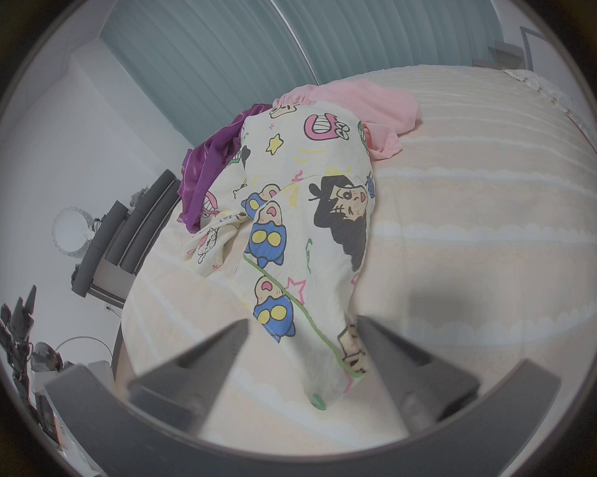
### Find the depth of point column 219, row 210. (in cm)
Close to 22.1 centimeters.

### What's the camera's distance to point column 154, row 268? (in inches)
The depth is 12.4 inches.

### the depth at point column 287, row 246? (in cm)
12.5 centimeters.

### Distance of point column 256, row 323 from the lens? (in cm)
Maybe 12.5 centimeters.

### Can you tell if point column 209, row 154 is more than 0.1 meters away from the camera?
Yes

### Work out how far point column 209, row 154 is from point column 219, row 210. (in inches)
Around 3.7 inches.

